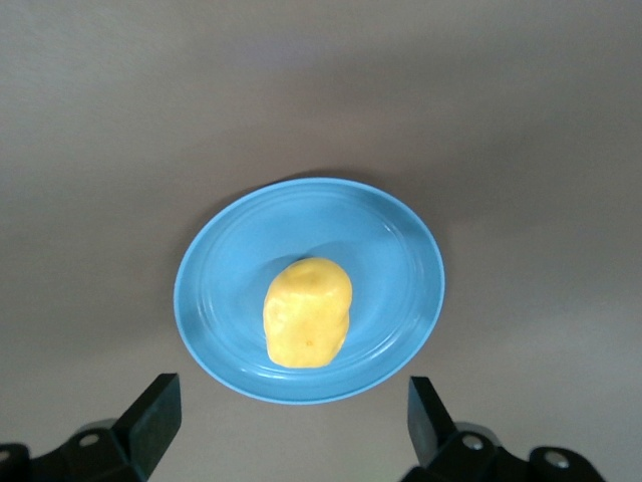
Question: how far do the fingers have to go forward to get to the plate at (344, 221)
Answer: About 124 mm.

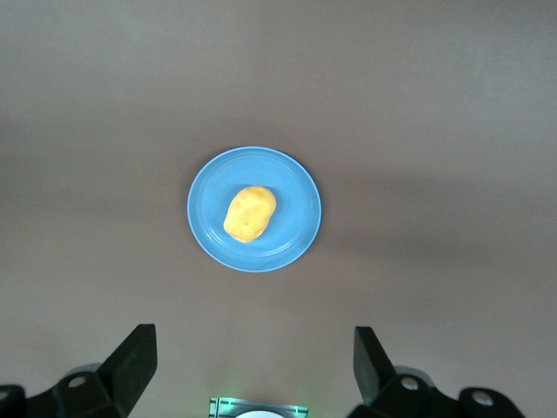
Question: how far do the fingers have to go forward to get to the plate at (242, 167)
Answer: About 347 mm.

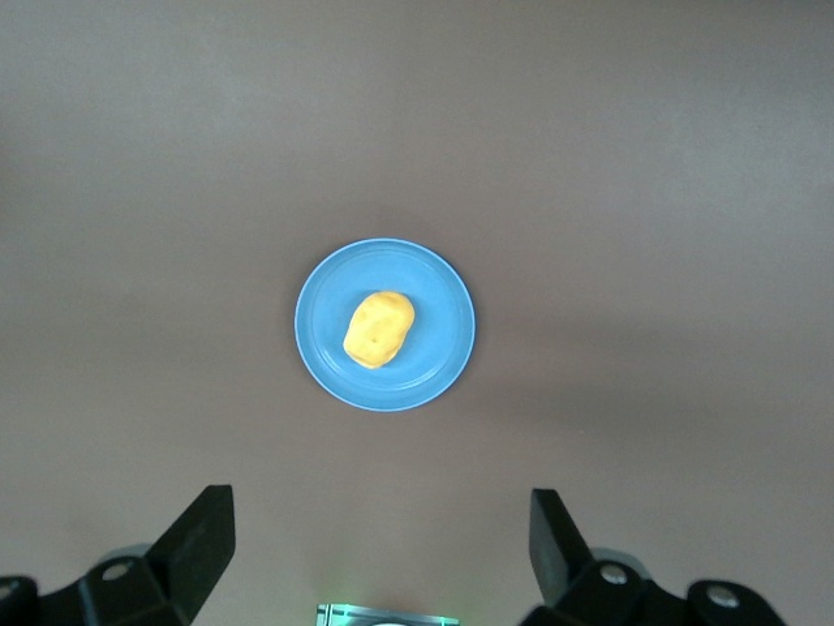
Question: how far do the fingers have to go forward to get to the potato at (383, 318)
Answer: About 370 mm.

